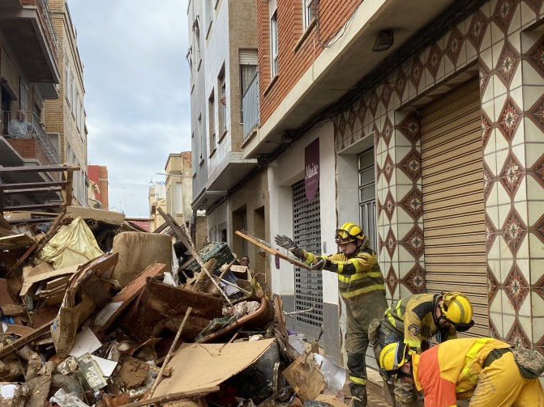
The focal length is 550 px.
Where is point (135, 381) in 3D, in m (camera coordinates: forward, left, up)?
(5.19, 1.32, -1.73)

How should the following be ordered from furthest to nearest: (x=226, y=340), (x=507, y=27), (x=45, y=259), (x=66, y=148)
(x=66, y=148)
(x=45, y=259)
(x=226, y=340)
(x=507, y=27)

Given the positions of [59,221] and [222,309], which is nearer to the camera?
[222,309]

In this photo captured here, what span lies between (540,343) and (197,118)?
1687cm

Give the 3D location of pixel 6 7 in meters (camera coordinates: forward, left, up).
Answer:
(13.53, 6.49, 4.75)

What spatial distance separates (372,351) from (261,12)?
7062 millimetres

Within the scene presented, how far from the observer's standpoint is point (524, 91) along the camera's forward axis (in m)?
4.26

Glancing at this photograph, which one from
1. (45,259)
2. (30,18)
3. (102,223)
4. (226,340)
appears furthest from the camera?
(30,18)

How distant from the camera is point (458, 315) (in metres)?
4.11

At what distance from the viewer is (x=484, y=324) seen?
518 centimetres

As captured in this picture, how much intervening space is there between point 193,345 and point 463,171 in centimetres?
313

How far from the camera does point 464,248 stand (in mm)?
5477

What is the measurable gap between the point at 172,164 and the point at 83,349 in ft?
122

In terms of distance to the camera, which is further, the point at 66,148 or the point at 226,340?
the point at 66,148

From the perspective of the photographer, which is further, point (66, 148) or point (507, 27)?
point (66, 148)

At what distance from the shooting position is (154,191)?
64701 millimetres

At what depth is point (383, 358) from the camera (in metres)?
4.40

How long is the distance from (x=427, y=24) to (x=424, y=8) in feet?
1.20

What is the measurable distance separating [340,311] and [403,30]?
12.6 ft

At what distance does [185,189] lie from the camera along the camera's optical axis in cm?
3877

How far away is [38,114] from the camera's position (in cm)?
2014

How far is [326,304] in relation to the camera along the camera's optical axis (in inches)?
337

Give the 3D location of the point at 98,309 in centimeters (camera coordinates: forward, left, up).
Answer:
(582, 188, -115)
